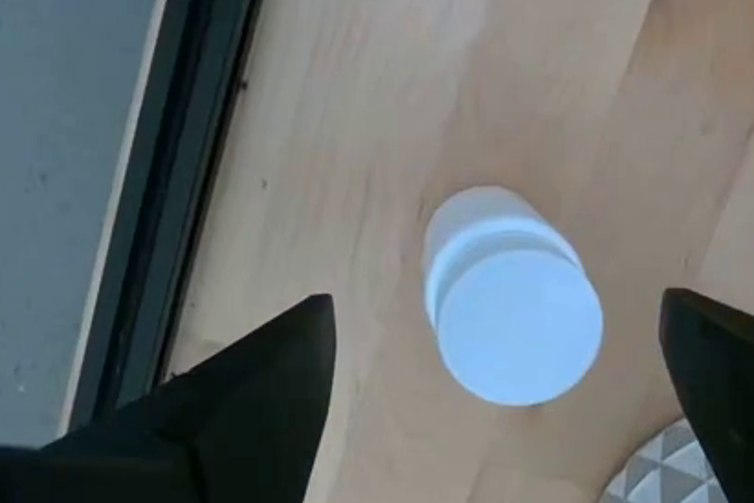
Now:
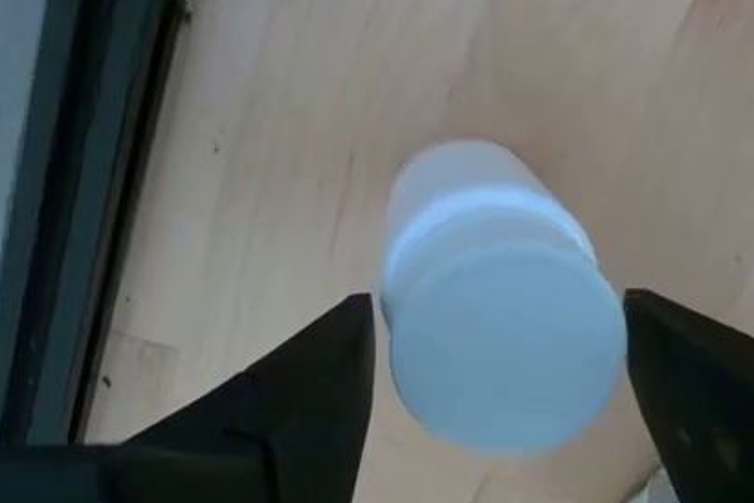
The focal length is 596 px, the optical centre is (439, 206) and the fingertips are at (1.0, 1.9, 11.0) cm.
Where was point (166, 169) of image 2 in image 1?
[224, 203]
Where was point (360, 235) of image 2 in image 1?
[376, 248]
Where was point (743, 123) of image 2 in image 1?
[681, 151]
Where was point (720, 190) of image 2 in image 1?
[667, 204]
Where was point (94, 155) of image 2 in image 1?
[173, 193]
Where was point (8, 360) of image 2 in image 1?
[102, 355]
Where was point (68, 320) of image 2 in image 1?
[151, 317]
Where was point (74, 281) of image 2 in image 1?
[157, 287]
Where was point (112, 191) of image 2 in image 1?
[186, 223]
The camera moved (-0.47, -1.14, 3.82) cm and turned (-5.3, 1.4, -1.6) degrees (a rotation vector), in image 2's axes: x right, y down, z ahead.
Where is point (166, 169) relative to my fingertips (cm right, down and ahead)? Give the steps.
In image 1: (224, 203)
Lens distortion: small
Without the rotation = (224, 203) rotated by (5.3, -1.4, 1.6) degrees = (207, 141)
Parallax in x = 207 - 166 = 41 px
Pixels from centre = 207 - 439 = -232 px
Depth = (focal length * move right - pixels from centre * move ahead) / parallax = (596 * (-0.47) - (-232) * 3.82) / 41 = (-280.12 - (-886.24)) / 41 = 606.12 / 41 = 14.8 cm
Right of the camera = (x - centre x) * depth / focal length = (166 - 439) * 14.8 / 596 = -6.8 cm
Down from the camera = (y - centre y) * depth / focal length = (169 - 206) * 14.8 / 596 = -0.9 cm
From the fingertips = (right, down, depth) - fingertips = (-6.8, -0.9, 14.8) - (1.0, 1.9, 11.0) = (-7.8, -2.8, 3.8) cm
Would closing now pinch that exact spot? no
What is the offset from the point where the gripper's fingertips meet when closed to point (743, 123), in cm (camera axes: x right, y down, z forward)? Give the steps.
In image 1: (681, 151)
Lens distortion: small
Without the rotation = (681, 151) rotated by (5.3, -1.4, 1.6) degrees = (669, 102)
Parallax in x = 669 - 743 = -74 px
Pixels from centre = 669 - 439 = 230 px
Depth = (focal length * move right - pixels from centre * move ahead) / parallax = (596 * (-0.47) - 230 * 3.82) / (-74) = (-280.12 - 878.6) / (-74) = -1158.72 / (-74) = 15.7 cm
Right of the camera = (x - centre x) * depth / focal length = (743 - 439) * 15.7 / 596 = 8.0 cm
Down from the camera = (y - centre y) * depth / focal length = (123 - 206) * 15.7 / 596 = -2.2 cm
From the fingertips = (right, down, depth) - fingertips = (8.0, -2.2, 15.7) - (1.0, 1.9, 11.0) = (7.0, -4.1, 4.7) cm
Would closing now pinch that exact spot? no
